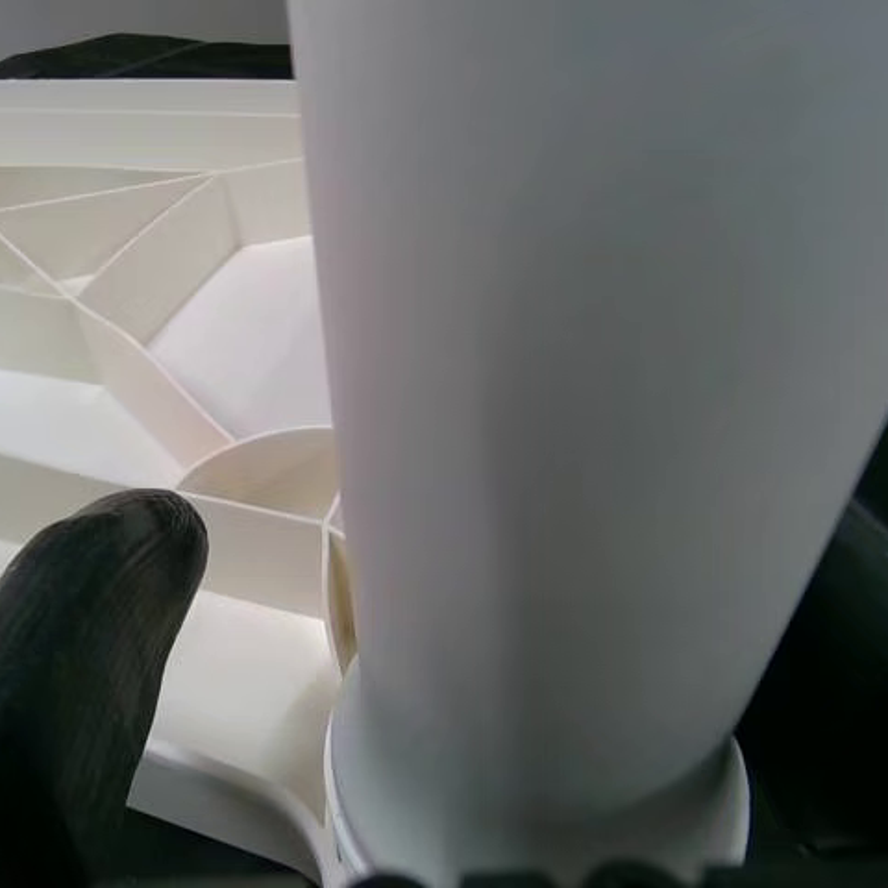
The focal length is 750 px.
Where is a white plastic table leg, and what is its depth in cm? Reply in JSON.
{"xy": [628, 258], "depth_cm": 4.1}
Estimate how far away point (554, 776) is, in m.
0.061
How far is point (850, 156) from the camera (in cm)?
4.0
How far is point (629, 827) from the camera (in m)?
0.066
